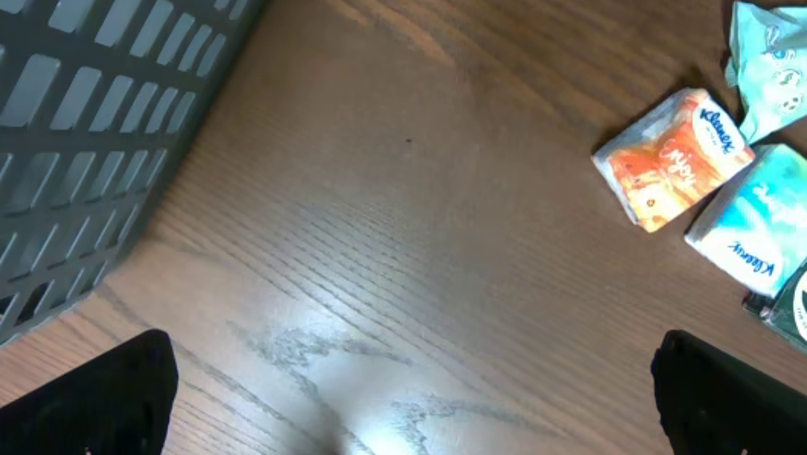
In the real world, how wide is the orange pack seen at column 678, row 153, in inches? 2.9
